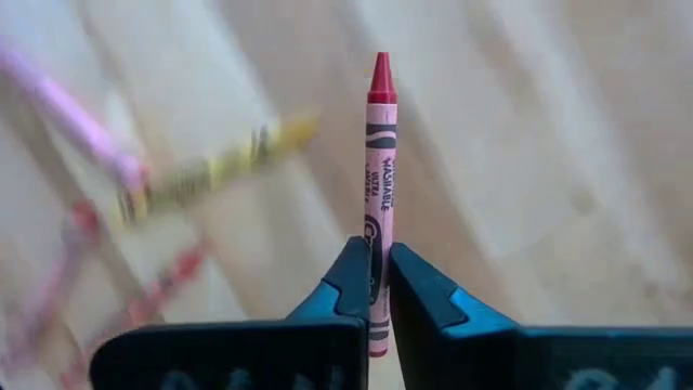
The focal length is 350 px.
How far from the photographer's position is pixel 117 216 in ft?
0.486

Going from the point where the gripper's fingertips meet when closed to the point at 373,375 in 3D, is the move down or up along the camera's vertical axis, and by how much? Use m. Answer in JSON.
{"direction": "down", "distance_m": 0.055}

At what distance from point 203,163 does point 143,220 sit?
3.7 cm

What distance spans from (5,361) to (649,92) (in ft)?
0.956

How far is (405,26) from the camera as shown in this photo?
0.124 m

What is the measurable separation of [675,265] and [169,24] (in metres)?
0.205

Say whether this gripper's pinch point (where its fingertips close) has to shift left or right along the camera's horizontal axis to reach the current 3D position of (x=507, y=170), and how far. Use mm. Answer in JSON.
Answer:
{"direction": "right", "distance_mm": 45}

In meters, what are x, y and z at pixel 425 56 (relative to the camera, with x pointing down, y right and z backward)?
(-0.049, 0.025, -0.124)

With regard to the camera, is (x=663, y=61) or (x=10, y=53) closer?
(x=663, y=61)

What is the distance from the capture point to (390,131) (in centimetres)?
9.2

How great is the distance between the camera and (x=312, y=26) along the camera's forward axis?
128 millimetres

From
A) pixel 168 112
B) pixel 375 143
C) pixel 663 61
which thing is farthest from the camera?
pixel 168 112

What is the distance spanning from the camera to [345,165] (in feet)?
0.435

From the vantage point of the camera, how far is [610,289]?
0.126 metres

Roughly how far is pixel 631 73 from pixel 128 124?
187 millimetres

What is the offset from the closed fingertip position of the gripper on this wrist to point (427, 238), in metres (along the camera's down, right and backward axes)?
(-0.002, 0.017, -0.023)

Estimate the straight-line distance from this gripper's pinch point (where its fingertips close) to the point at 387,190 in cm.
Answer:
2.4

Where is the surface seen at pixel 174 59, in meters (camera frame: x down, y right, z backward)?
(-0.053, -0.070, -0.136)

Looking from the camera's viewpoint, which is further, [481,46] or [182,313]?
[182,313]

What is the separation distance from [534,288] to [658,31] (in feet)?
0.311

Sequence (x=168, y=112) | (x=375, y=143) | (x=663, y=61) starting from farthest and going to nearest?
1. (x=168, y=112)
2. (x=663, y=61)
3. (x=375, y=143)

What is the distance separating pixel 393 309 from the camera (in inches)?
3.51

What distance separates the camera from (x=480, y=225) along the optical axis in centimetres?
12.9

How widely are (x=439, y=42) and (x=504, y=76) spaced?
0.025m

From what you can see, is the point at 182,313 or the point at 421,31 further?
the point at 182,313

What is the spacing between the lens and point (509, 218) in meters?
0.127

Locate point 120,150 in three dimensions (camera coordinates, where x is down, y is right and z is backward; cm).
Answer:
(-1.9, -9.6, -14.4)
